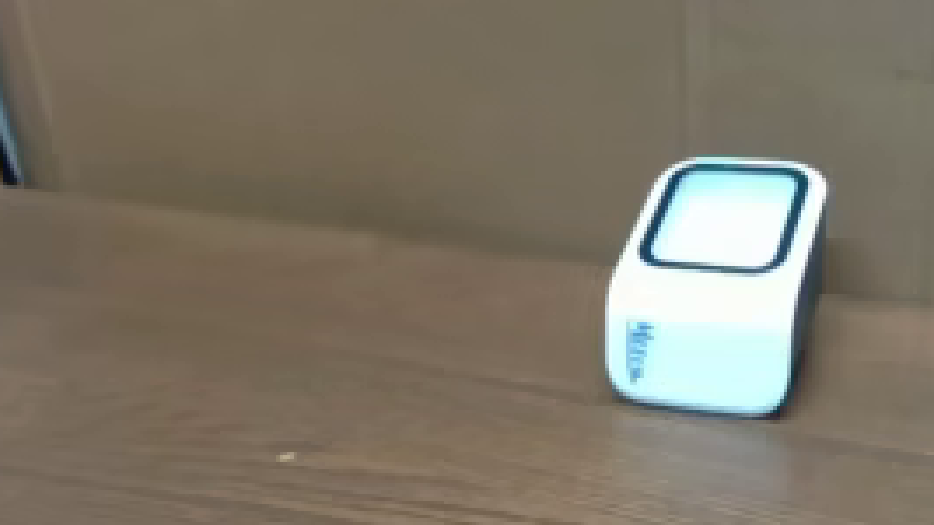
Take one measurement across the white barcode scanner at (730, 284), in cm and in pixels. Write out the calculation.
Actual size ≈ 9.3 cm
Endpoints: (617, 272), (815, 294)
Apparent size = √((815 - 617)² + (294 - 272)²) = 199 px
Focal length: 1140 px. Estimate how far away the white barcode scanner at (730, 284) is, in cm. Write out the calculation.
Distance = focal length · actual size / apparent size = 1140 · 9.3 / 199 = 53.3 cm
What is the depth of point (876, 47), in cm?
59.8
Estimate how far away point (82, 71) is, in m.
0.971
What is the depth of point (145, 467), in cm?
53.4
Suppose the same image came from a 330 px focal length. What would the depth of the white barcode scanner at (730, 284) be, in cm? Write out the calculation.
Distance = focal length · actual size / apparent size = 330 · 9.3 / 199 = 15.4 cm
